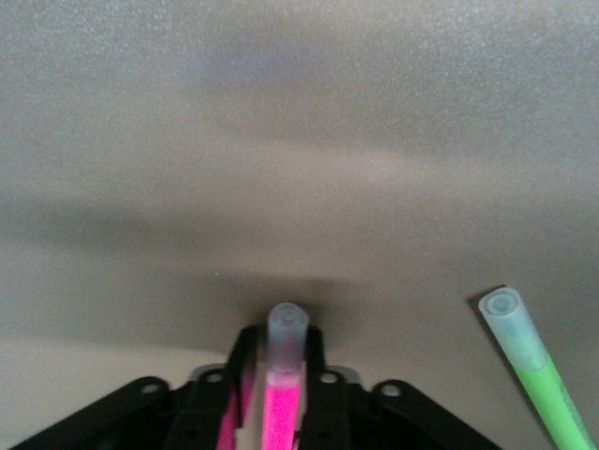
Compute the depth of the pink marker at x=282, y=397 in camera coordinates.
The pink marker at x=282, y=397 sits about 15.6 centimetres away.
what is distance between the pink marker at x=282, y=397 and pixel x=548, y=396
roughly 11.5 centimetres
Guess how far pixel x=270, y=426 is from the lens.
Somewhere near 16.8 centimetres.
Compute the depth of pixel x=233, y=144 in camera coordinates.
Around 11.7 centimetres.
